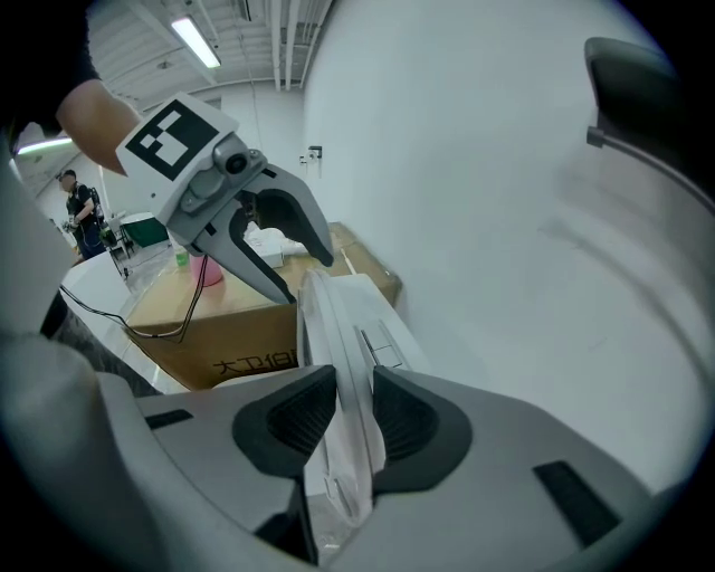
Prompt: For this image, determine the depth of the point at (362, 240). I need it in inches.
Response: Roughly 27.4 in.

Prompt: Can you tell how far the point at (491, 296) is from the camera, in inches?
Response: Roughly 9.1 in.

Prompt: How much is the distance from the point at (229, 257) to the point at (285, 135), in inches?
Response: Roughly 158.1 in.

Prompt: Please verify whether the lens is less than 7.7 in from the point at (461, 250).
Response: Nope.

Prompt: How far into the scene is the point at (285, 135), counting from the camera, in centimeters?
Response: Roughly 255.4 cm.

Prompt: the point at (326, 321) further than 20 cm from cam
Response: Nope.

